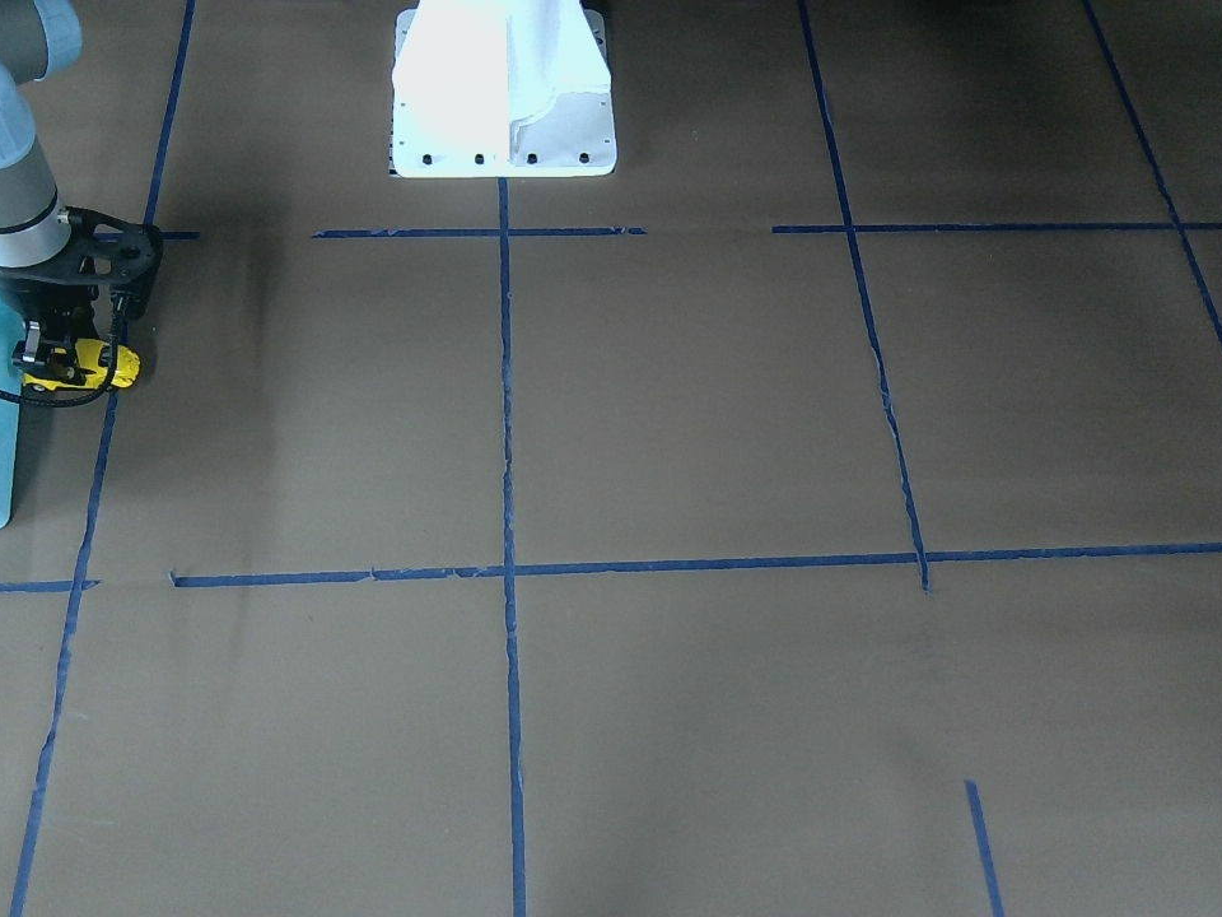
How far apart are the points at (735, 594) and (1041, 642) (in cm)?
29.0
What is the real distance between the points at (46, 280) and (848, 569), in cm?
74.6
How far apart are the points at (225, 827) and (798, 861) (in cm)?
48.1
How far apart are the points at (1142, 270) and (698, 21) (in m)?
0.618
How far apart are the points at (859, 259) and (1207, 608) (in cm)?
49.5
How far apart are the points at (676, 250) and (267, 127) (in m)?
0.504
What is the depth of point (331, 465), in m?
0.874
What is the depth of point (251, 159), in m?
1.019
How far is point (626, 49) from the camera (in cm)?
111.7
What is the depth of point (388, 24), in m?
1.111
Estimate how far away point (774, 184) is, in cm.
104.2
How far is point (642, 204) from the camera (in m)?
1.017
